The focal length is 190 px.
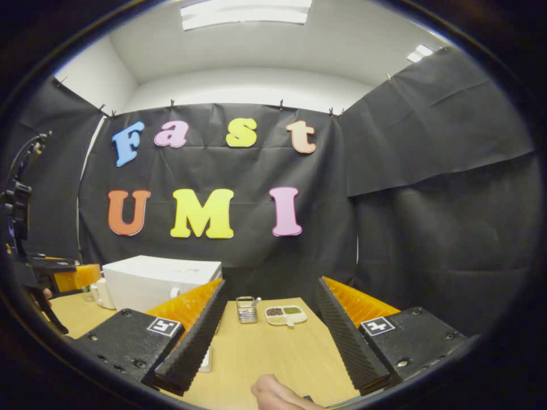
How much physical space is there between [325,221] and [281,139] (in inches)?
25.79

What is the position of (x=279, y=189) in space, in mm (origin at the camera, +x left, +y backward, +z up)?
(-35, -1068, 99)

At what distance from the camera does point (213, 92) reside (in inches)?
49.81

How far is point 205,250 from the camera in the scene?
3.072ft

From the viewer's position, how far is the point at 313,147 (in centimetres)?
116.1

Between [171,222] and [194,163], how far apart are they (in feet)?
1.397

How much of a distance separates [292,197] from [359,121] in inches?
30.33

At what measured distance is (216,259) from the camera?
93.6 cm

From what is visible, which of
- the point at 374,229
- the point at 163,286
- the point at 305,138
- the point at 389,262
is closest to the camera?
the point at 163,286

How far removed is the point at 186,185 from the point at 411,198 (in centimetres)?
121.7

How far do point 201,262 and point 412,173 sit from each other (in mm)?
1119

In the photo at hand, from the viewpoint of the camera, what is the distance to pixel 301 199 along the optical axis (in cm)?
107.5

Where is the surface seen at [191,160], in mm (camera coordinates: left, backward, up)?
(494, -1008, 307)

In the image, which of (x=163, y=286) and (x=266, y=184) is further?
(x=266, y=184)

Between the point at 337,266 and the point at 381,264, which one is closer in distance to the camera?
the point at 381,264

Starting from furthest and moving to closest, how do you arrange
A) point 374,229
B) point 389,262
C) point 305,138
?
point 305,138, point 374,229, point 389,262

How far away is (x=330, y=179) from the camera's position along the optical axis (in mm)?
1143

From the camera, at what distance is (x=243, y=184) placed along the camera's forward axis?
3.456 ft

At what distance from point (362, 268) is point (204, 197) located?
1072mm

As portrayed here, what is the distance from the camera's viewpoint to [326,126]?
1.193 m

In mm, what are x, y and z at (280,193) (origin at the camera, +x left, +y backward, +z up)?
(-39, -1064, 77)

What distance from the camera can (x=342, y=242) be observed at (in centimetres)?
106.0

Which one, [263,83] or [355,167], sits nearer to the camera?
[355,167]
